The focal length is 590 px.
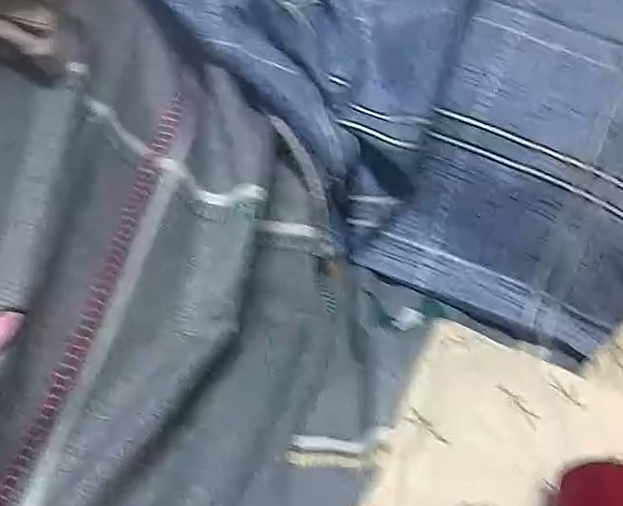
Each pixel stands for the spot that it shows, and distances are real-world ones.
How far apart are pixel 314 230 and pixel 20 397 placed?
0.624 ft

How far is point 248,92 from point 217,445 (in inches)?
7.25

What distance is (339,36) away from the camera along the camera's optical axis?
364mm

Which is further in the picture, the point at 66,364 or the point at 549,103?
the point at 549,103

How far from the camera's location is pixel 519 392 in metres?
0.297

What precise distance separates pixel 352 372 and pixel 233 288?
7.2 centimetres

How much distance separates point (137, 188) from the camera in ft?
0.856

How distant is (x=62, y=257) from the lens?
22.1 cm

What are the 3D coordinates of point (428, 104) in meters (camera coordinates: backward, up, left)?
(-0.359, 0.095, -0.071)

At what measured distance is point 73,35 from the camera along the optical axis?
25.6 cm

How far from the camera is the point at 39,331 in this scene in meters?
0.203

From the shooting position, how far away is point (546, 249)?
0.358m

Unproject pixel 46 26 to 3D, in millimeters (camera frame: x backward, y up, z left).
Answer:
(-229, 105, 112)

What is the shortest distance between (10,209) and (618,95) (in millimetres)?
336

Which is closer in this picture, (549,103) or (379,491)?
(379,491)

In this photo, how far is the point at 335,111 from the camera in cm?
35.8

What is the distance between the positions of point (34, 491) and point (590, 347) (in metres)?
0.327

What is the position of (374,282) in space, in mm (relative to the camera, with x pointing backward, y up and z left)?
(-388, -19, -41)

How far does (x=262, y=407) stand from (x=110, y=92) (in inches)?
6.45

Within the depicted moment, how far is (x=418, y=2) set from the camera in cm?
35.5
